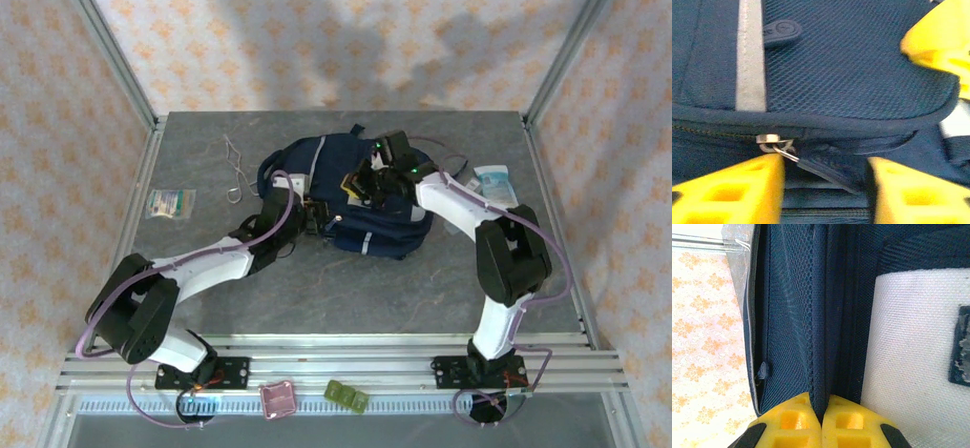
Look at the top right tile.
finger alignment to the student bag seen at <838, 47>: right by 0.006 meters / up by 0.035 meters
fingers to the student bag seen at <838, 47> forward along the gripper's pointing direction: 0.040 meters
